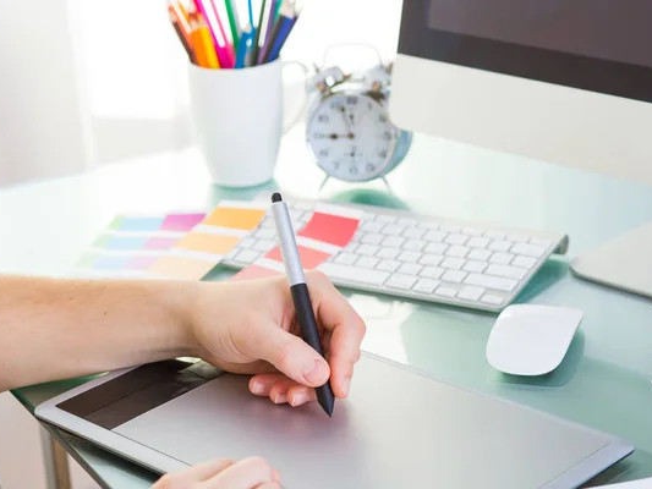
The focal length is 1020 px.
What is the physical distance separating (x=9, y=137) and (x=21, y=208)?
1209 millimetres

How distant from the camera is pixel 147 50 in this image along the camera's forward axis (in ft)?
6.69

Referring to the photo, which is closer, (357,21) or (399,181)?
(399,181)

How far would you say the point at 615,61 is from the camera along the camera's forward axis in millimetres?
838

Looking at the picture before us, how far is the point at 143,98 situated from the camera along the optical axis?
2114mm

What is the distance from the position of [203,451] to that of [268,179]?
55 centimetres

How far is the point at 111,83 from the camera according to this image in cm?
211

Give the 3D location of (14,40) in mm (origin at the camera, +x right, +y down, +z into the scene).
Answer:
(-643, -420, 2113)

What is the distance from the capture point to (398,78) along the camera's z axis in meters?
0.98

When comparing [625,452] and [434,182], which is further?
[434,182]

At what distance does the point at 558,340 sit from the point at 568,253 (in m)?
0.19

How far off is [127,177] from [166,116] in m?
0.96

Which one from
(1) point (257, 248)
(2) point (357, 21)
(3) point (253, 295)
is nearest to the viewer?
(3) point (253, 295)

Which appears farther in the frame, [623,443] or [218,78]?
[218,78]

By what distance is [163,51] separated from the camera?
6.66 feet

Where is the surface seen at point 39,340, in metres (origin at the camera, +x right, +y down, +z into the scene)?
(-0.22, 0.07, 0.78)

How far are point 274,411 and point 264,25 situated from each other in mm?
550

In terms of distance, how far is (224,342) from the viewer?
74 cm

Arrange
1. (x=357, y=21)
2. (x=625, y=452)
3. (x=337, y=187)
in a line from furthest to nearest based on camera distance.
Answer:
(x=357, y=21), (x=337, y=187), (x=625, y=452)

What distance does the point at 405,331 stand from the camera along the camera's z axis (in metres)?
0.83

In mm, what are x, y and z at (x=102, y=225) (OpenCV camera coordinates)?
(-231, -20, 1058)

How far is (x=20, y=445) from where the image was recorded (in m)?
1.66

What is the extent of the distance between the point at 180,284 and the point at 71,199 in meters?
0.37
